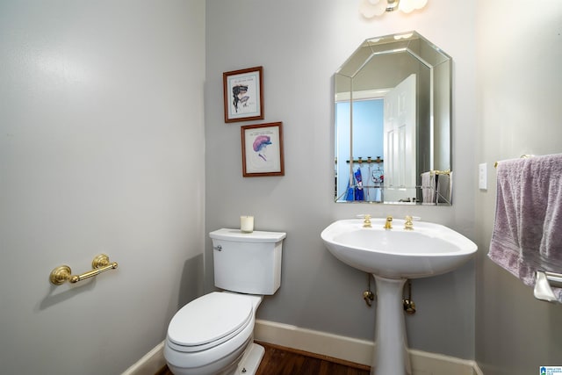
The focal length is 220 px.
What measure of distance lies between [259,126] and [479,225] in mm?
1329

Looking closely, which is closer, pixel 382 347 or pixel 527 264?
pixel 527 264

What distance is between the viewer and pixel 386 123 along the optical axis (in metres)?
1.28

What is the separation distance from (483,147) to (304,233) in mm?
1017

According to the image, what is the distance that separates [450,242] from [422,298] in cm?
42

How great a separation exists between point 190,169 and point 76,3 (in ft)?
2.91

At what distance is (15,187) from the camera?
72cm

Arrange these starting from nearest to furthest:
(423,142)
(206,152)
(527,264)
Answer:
(527,264) → (423,142) → (206,152)

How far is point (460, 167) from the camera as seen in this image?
1154 mm

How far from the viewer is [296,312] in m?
1.42

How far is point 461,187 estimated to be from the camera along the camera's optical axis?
1.16 meters

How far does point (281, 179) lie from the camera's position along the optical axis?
144cm

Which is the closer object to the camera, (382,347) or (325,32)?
(382,347)

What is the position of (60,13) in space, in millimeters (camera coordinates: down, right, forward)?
(-654, -830, 828)

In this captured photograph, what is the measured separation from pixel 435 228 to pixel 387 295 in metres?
0.43

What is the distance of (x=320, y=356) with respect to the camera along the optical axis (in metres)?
1.34

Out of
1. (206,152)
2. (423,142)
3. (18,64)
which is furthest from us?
(206,152)

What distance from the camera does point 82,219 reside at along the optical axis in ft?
2.96

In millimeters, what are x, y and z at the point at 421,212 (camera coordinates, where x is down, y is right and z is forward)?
(136, 773, 1215)

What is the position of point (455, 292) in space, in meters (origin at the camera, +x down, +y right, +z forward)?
(0.55, 0.92, 1.16)

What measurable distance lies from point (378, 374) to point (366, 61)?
5.41 feet

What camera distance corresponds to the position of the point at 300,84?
54.7 inches

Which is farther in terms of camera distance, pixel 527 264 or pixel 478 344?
pixel 478 344
